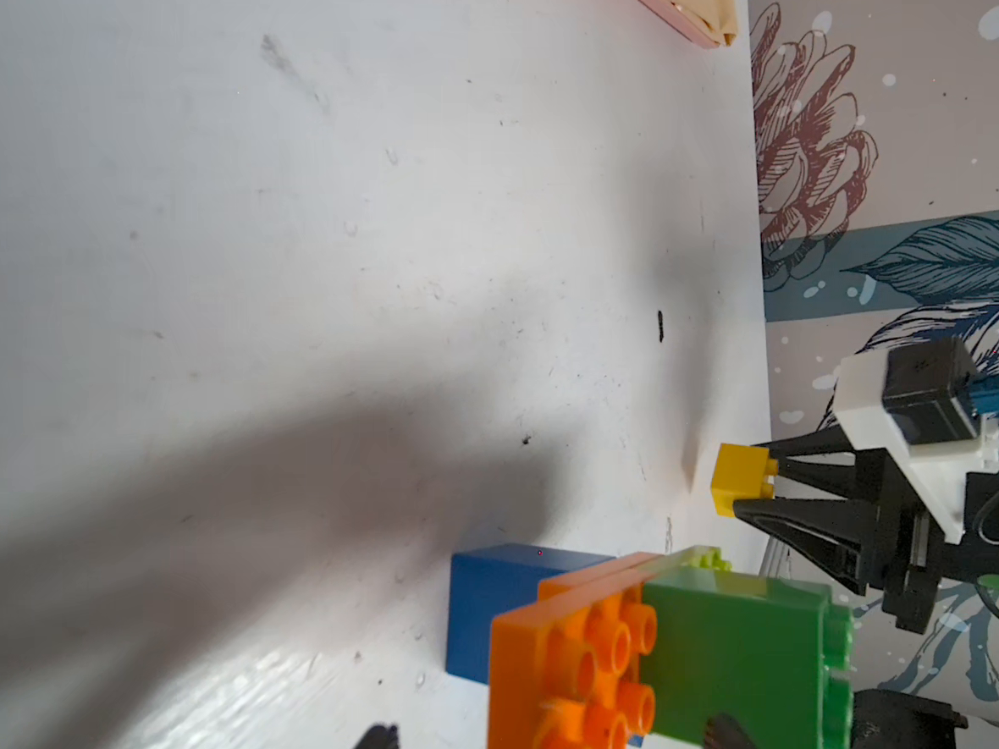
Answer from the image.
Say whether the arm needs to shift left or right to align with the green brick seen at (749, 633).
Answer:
Right, no doubt.
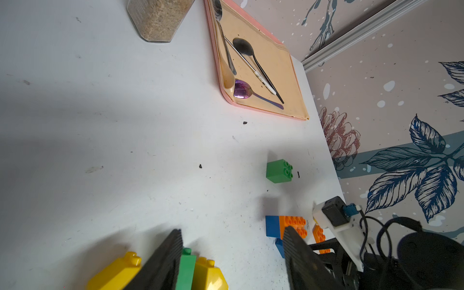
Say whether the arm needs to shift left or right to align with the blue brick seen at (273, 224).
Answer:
Right, no doubt.
